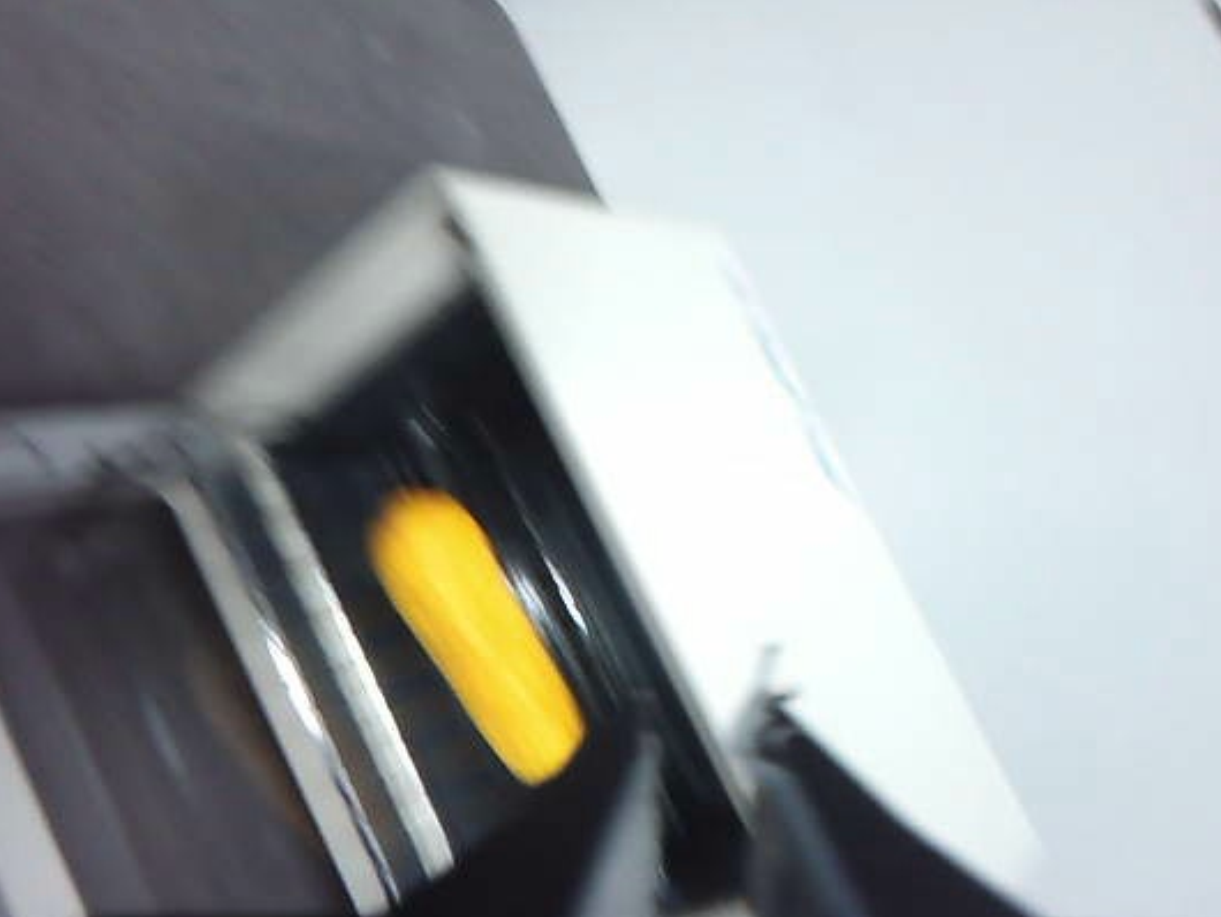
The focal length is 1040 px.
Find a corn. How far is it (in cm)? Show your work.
Location: (480, 632)
Edge pixels: (431, 660), (522, 605)
Apparent size = √((522 − 431)² + (660 − 605)²) = 106 px
True size ≈ 4.1 cm
Distance from the camera = focal length × true size / apparent size = 1040 × 4.1 / 106 = 40.2 cm
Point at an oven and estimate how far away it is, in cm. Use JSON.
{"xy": [738, 482], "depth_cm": 42.8}
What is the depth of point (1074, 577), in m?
0.770
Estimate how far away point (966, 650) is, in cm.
82.3
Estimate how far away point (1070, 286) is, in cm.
72.5
